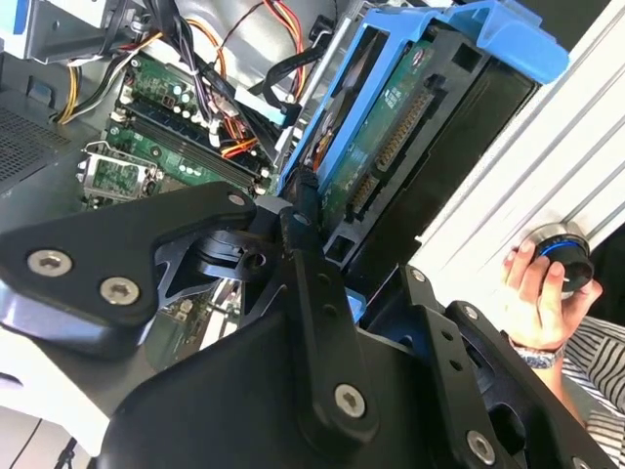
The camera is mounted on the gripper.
**Tell me the distance from the viewpoint to the spot at pixel 448,260. Round it.**
Depth: 47 cm.

**Camera distance of the spot at pixel 529,281? Round it.**
Looks like 42 cm.

**I'd like the distance from the camera to the ribbed tabletop @ 507,186. Round it.**
Maybe 42 cm.

**Say the depth of the spot at pixel 199,131. Round it.**
Roughly 36 cm from the viewpoint.

**Is the spot at pixel 595,411 in front of the spot at pixel 18,338, as seen from the camera? Answer yes or no.**
no

**At what distance from the camera does the spot at pixel 608,38 appear? Round it.**
34 cm.

